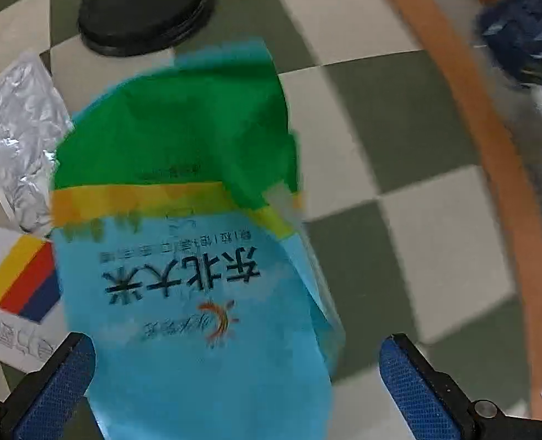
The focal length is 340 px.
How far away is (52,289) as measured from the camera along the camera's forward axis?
13.7 cm

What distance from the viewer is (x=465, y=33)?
0.18 meters

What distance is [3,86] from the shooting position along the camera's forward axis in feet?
0.49

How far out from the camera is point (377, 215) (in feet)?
0.52

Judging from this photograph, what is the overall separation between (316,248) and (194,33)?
13.5 centimetres

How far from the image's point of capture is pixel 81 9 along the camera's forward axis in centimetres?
15.5

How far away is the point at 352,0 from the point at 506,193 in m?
0.15

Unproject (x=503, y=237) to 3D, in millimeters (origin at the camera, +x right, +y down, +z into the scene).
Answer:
(136, 8, 165)

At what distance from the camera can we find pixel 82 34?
0.521 ft

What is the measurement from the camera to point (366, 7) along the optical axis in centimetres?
18.2

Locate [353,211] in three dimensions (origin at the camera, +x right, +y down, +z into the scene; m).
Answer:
(0.039, -0.004, 0.159)

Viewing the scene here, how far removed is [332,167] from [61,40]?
182 millimetres

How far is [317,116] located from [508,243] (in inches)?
5.20

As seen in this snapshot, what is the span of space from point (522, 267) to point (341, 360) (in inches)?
4.99

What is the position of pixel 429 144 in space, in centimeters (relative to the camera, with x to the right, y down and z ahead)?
(8.7, -4.2, 16.8)

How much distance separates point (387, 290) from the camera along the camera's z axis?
0.15m

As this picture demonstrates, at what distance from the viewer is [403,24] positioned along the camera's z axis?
0.18 metres

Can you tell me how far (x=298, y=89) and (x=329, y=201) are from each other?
61mm
